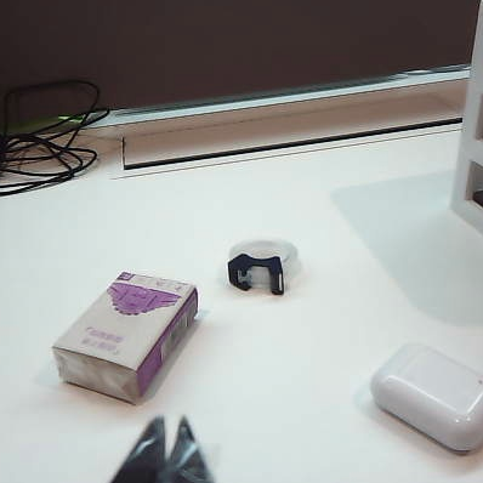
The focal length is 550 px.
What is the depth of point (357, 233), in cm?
42.1
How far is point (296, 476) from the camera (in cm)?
25.0
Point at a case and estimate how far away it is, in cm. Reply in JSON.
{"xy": [437, 397], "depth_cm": 25.4}
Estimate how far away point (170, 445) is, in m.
0.269
